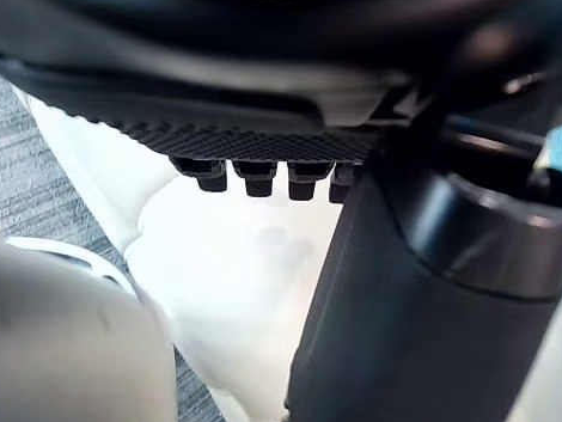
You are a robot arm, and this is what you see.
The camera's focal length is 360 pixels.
- What's the depth of the spot at (x=545, y=237) in this frame?
- 42 millimetres, roughly.
- Say which is nearer to the lens: the spot at (x=340, y=79) or the spot at (x=553, y=395).
- The spot at (x=340, y=79) is nearer the lens.
- depth from camera for the spot at (x=18, y=181)
- I'd say 592 millimetres.
- hey which is further back, the spot at (x=279, y=326) or the spot at (x=199, y=29)
- The spot at (x=279, y=326) is more distant.
- At what distance from the camera does the spot at (x=300, y=244) appear?
- The camera is 263 millimetres from the spot at (x=300, y=244).
- Give an estimate of the distance between the spot at (x=545, y=237) and the spot at (x=300, y=244).
- 223 millimetres
